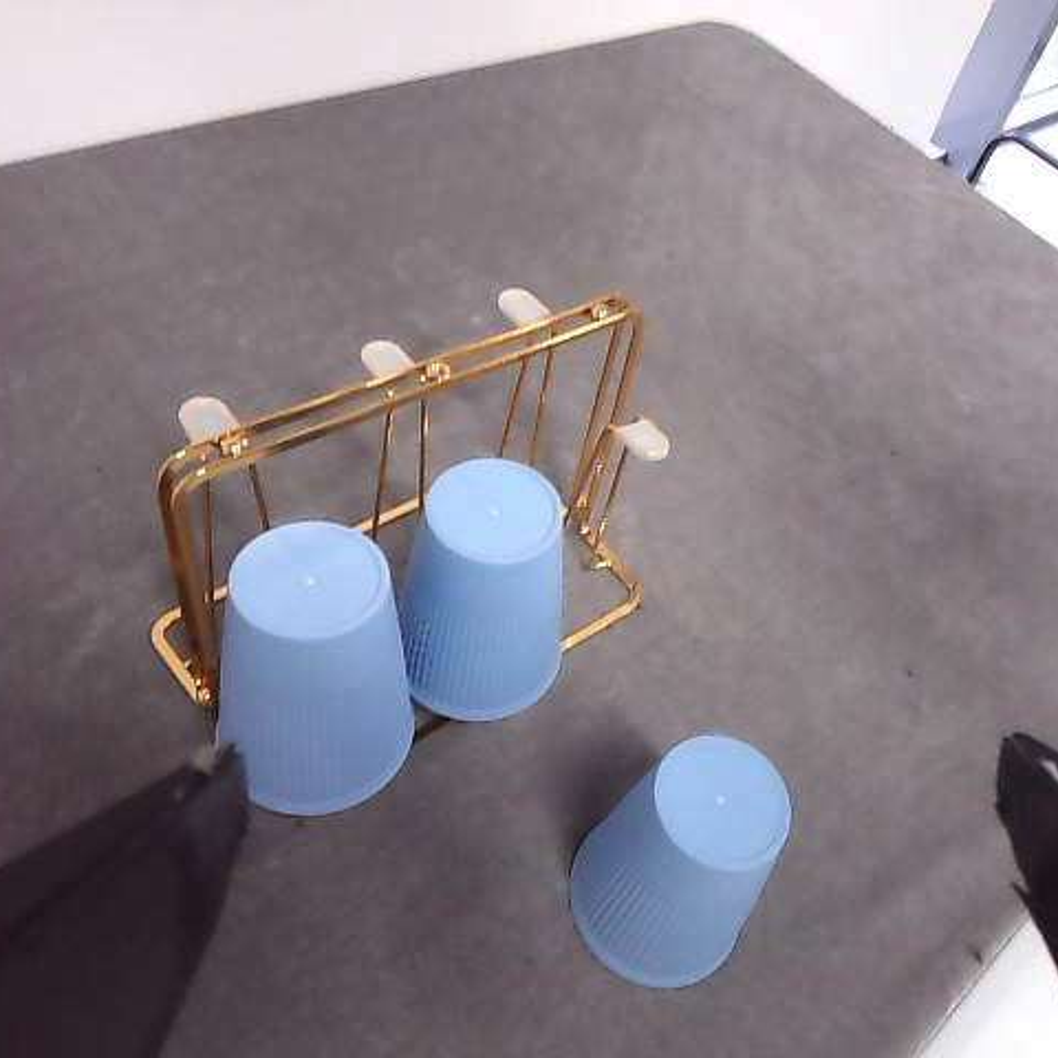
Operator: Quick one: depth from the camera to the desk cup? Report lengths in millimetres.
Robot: 376 mm
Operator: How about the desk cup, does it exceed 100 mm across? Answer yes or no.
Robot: no
